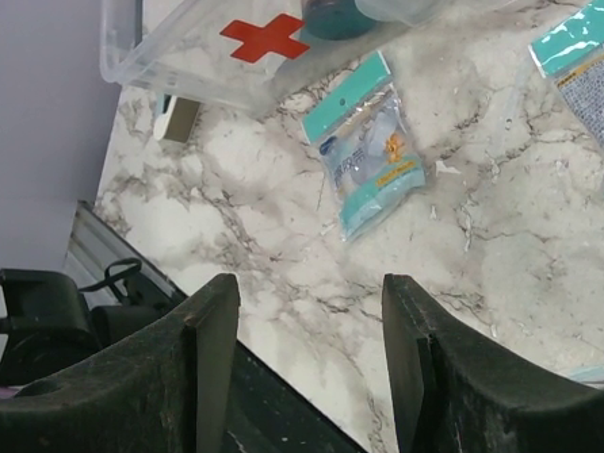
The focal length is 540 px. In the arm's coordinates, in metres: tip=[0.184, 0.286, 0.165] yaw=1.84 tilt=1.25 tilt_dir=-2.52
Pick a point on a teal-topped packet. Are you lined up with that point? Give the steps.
Teal-topped packet: at (356, 131)
Spot straight below the gripper: (545, 303)
Offset right in the picture ≈ -0.104 m
Offset up in the picture ≈ 0.112 m
Picture right, in the arm's axes = (cos(yaw), sin(yaw)) = (cos(1.84), sin(1.84)) = (-0.266, 0.964)
Picture up, in the arm's axes = (-sin(yaw), cos(yaw)) = (-0.964, -0.266)
Move = offset right × picture right + offset up × picture up = -0.104 × (-0.266, 0.964) + 0.112 × (-0.964, -0.266) = (-0.080, -0.130) m
New position = tip + move = (0.184, 0.286) + (-0.080, -0.130) = (0.104, 0.156) m
Length of the move = √((-0.080)² + (-0.130)²) = 0.153 m
Lined up (within 0.02 m)? 0.153 ≥ 0.02, so no
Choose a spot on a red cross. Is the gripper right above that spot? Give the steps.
Red cross: at (267, 39)
Spot straight below the gripper: (545, 303)
Offset right in the picture ≈ -0.128 m
Offset up in the picture ≈ 0.165 m
Picture right, in the arm's axes = (cos(yaw), sin(yaw)) = (cos(1.84), sin(1.84)) = (-0.266, 0.964)
Picture up, in the arm's axes = (-sin(yaw), cos(yaw)) = (-0.964, -0.266)
Move = offset right × picture right + offset up × picture up = -0.128 × (-0.266, 0.964) + 0.165 × (-0.964, -0.266) = (-0.125, -0.167) m
New position = tip + move = (0.184, 0.286) + (-0.125, -0.167) = (0.059, 0.119) m
Length of the move = √((-0.125)² + (-0.167)²) = 0.209 m
Lined up (within 0.02 m)? 0.209 ≥ 0.02, so no
